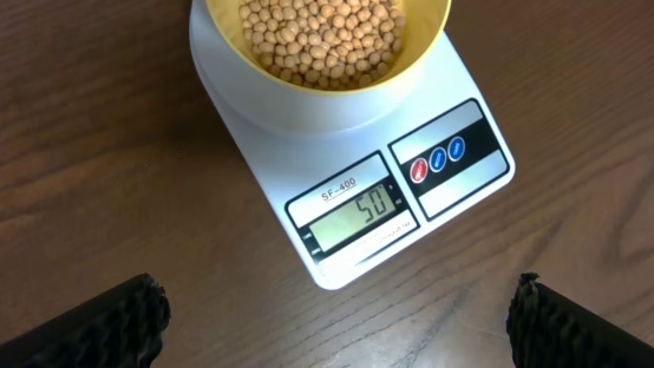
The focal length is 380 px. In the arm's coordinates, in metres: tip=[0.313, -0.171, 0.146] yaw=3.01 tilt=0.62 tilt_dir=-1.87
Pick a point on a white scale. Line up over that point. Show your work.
White scale: at (367, 185)
Going straight down, the gripper lands at: (313, 260)
Error right in the image ≈ 0.031 m
Error up in the image ≈ 0.045 m
Image right, in the arm's axes = (cos(yaw), sin(yaw)) = (cos(3.01), sin(3.01)) = (-0.991, 0.131)
Image up, in the arm's axes = (-sin(yaw), cos(yaw)) = (-0.131, -0.991)
Move = error right * image right + error up * image up = 0.031 * (-0.991, 0.131) + 0.045 * (-0.131, -0.991) = (-0.037, -0.041) m
New position = tip + move = (0.313, -0.171) + (-0.037, -0.041) = (0.276, -0.212) m
Distance to move = sqrt((-0.037)^2 + (-0.041)^2) = 0.055 m
Lined up before the move (within 0.02 m)? 0.055 >= 0.02, so no
